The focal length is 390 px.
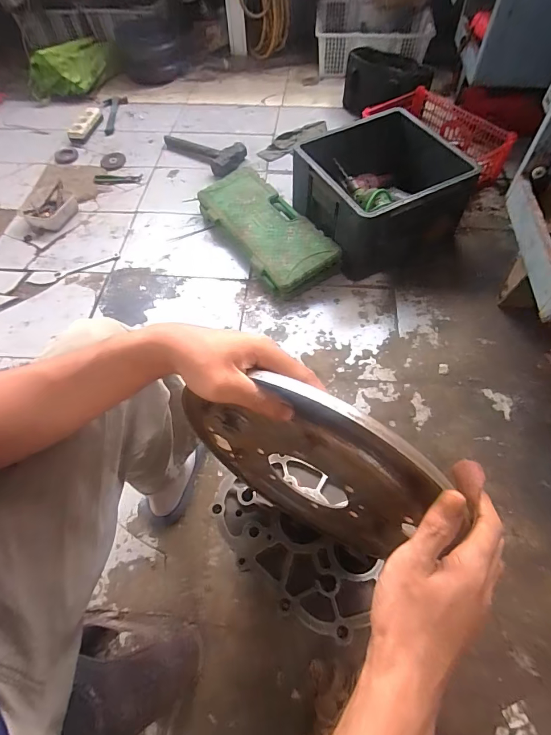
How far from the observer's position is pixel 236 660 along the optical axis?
66.0 centimetres

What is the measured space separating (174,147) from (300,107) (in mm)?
590

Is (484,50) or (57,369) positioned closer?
(57,369)

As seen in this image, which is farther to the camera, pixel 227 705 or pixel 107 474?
pixel 227 705

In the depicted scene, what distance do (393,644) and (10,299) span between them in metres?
1.224

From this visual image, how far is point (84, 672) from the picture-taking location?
0.433m

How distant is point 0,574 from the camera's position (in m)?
0.326

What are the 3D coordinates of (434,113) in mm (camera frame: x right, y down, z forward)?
(552, -882, 1349)

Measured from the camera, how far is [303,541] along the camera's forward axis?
514 mm

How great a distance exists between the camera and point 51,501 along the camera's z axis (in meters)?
0.355

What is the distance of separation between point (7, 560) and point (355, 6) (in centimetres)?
235.9

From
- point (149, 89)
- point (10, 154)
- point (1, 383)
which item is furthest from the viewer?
point (149, 89)

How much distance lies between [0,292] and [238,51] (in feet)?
5.335

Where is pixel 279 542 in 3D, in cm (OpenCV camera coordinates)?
(0.6, 23.0, 51.1)

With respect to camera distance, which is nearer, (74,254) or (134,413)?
(134,413)

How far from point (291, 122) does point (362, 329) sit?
3.490 ft

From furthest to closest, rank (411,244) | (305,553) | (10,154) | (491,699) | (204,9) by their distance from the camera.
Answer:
(204,9) > (10,154) > (411,244) > (491,699) > (305,553)

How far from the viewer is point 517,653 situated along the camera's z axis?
63.7 cm

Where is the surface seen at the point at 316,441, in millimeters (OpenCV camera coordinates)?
(33, 59, 309)

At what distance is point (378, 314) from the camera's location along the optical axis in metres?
1.023

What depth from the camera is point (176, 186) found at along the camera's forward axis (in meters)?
1.334

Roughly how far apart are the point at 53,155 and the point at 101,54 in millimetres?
552

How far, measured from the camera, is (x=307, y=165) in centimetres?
105.7
